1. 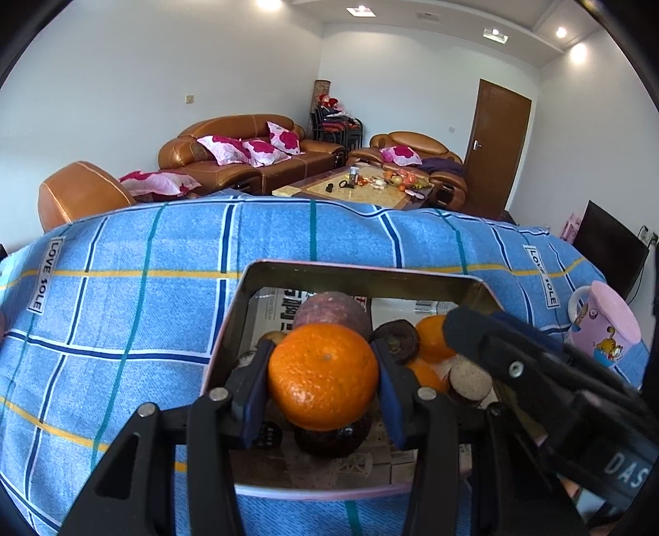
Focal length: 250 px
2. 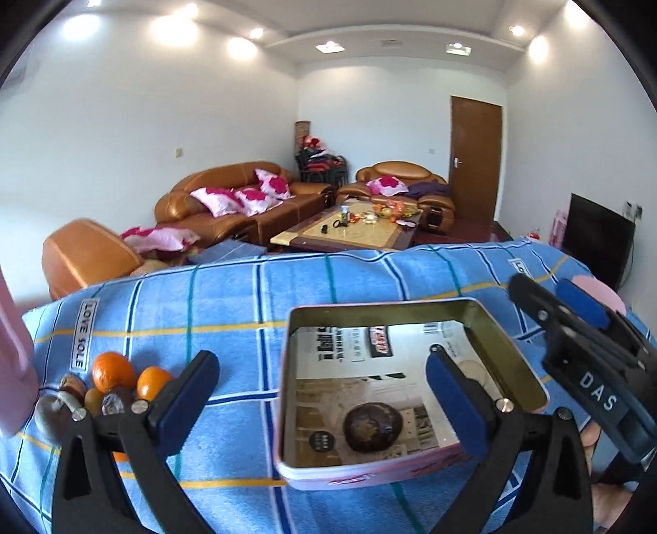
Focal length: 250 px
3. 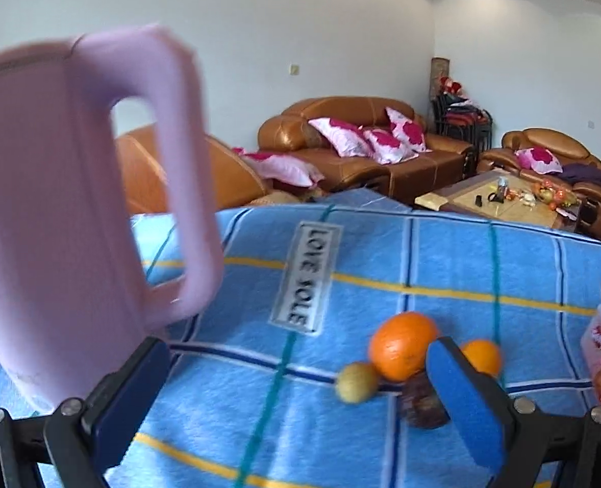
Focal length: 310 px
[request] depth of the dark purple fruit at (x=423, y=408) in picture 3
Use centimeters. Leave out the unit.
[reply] 14.3
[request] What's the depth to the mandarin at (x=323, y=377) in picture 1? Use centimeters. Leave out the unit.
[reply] 8.4
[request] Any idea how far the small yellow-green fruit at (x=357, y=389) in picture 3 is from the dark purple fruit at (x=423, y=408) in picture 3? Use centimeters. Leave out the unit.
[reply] 4.0
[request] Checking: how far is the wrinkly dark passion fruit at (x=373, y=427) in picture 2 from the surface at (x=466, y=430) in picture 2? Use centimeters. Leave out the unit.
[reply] 9.1
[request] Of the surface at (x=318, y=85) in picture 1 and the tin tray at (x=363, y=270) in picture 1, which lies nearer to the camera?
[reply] tin tray at (x=363, y=270) in picture 1
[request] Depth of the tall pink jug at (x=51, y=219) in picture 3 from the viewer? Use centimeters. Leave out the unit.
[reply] 10.8
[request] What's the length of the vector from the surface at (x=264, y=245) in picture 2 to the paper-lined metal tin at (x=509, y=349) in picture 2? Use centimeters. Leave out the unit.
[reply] 206.9
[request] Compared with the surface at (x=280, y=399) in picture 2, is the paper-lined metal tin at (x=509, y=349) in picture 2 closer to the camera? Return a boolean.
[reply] False
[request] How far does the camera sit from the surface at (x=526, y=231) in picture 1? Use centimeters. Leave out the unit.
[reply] 28.5
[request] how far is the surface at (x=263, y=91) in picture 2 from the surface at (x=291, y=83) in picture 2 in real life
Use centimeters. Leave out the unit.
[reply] 85.2
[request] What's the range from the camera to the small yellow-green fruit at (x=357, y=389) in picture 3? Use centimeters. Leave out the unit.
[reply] 16.1
